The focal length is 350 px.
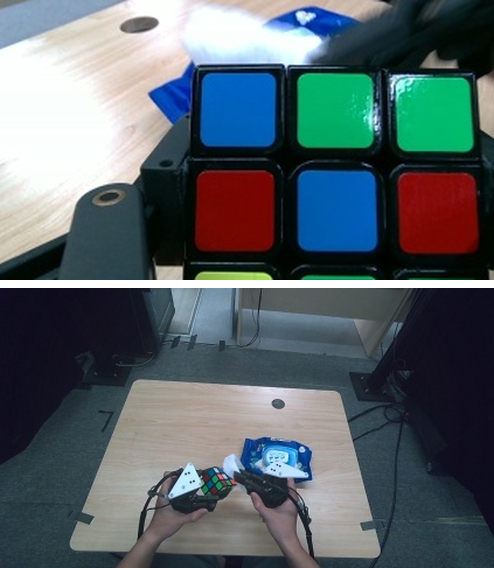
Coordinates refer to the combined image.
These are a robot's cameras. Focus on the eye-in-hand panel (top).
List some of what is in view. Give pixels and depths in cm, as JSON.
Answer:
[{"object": "cube", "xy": [335, 189], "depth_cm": 7.2}]

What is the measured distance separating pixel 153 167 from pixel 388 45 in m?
0.111

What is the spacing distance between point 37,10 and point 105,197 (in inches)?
84.70

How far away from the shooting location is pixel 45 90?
364 millimetres

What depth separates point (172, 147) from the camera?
86 mm

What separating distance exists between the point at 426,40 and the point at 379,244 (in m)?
0.098

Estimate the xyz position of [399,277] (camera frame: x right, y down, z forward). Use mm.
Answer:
(31, 28, 68)

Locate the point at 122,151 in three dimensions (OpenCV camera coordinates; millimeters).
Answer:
(-99, 9, 291)

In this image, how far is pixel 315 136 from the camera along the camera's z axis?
0.074m

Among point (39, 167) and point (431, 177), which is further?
point (39, 167)

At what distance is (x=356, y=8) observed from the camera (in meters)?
0.461

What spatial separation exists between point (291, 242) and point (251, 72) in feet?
0.123

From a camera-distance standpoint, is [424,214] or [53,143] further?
[53,143]

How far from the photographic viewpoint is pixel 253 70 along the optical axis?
0.076 meters

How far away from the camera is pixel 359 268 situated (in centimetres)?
7.0

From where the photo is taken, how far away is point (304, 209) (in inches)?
2.88

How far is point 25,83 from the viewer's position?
0.376 metres
